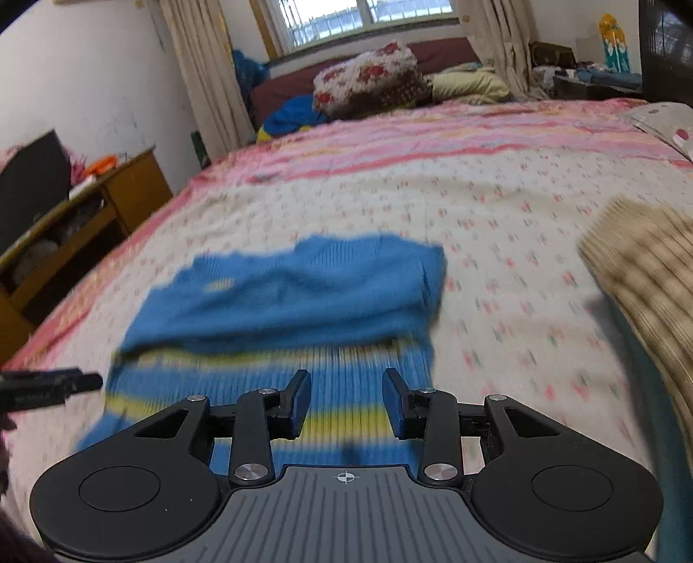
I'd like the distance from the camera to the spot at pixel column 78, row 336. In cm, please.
Its depth is about 44.6 cm.

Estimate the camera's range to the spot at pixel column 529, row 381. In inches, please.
It's roughly 7.4 in from the lens.

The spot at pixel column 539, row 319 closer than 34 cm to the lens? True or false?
True.

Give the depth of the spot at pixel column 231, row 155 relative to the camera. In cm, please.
The spot at pixel column 231, row 155 sits about 124.3 cm away.

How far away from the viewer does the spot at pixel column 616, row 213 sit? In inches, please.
Roughly 6.4 in.

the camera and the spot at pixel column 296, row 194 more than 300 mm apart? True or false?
True.

